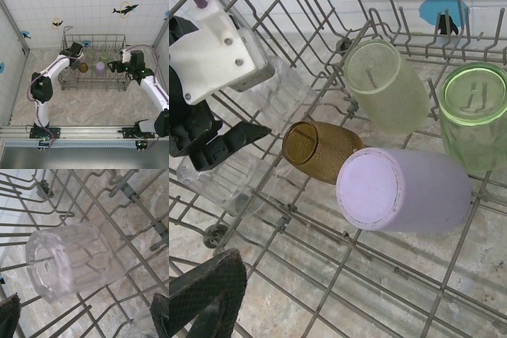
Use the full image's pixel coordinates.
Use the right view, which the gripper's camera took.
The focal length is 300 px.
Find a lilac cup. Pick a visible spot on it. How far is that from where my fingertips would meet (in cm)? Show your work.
Where the fingertips would meet: at (388, 264), depth ≈ 9.5 cm
Lilac cup: at (402, 190), depth ≈ 20.6 cm
Ahead = object depth - fingertip depth = 20.6 - 9.5 = 11.1 cm
Right of the fingertips ≈ 1.2 cm
Down from the fingertips ≈ -1.0 cm
Total distance = sqrt(ahead^2 + right^2 + down^2) = sqrt(11.1^2 + 1.2^2 + (-1.0)^2) = 11.2 cm
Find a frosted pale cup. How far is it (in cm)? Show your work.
Location: (386, 86)
Opposite edges: (361, 108), (412, 67)
Span in the image = sqrt((412 - 361)^2 + (108 - 67)^2) = 65 px
True span ≈ 6.7 cm
Depth = focal length * true span / span in the image = 300 * 6.7 / 65 = 30.9 cm
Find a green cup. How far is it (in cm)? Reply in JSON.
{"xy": [479, 113], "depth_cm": 25.6}
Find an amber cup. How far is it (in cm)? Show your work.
Location: (318, 149)
Opposite edges: (305, 173), (334, 125)
Span in the image = sqrt((334 - 305)^2 + (173 - 125)^2) = 56 px
True span ≈ 6.2 cm
Depth = focal length * true span / span in the image = 300 * 6.2 / 56 = 33.2 cm
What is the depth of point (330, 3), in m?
0.596
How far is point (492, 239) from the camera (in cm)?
31.6
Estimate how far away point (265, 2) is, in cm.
68.0
